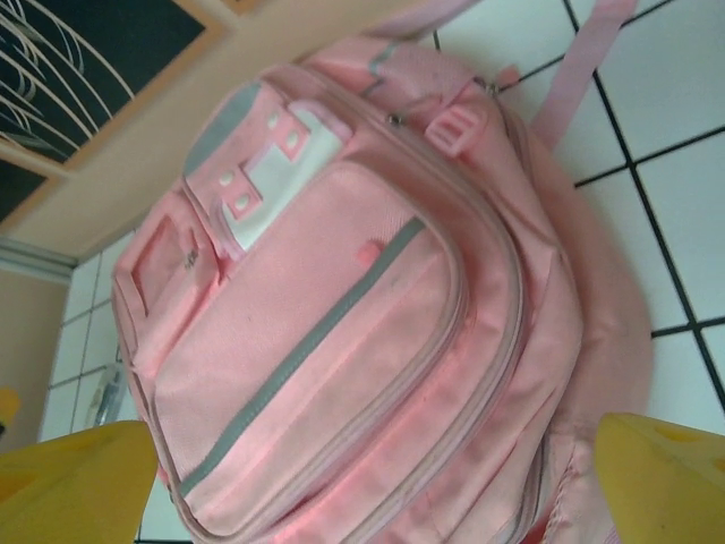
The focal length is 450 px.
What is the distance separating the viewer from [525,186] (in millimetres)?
244

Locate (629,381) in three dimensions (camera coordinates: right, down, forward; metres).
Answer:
(0.125, 0.049, 0.207)

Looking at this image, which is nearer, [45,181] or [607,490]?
[607,490]

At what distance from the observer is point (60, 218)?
2.250ft

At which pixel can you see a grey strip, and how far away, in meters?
[306,340], 0.248 meters

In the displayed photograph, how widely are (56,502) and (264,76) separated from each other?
39.3 centimetres

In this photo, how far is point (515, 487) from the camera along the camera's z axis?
0.19 m

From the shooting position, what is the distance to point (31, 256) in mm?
760

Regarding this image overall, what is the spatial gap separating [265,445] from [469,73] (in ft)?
0.89

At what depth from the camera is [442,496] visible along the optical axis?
0.21 m

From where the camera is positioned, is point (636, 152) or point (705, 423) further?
point (636, 152)

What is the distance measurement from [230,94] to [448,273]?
0.29m

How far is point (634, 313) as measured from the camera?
0.22 metres

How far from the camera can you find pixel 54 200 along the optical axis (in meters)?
0.64

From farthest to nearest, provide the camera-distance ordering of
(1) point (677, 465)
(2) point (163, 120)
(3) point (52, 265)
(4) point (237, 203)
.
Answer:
(3) point (52, 265), (2) point (163, 120), (4) point (237, 203), (1) point (677, 465)

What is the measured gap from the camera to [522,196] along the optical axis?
9.50 inches

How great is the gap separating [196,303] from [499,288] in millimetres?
211

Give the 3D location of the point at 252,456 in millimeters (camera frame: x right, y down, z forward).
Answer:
(-60, 98, 243)
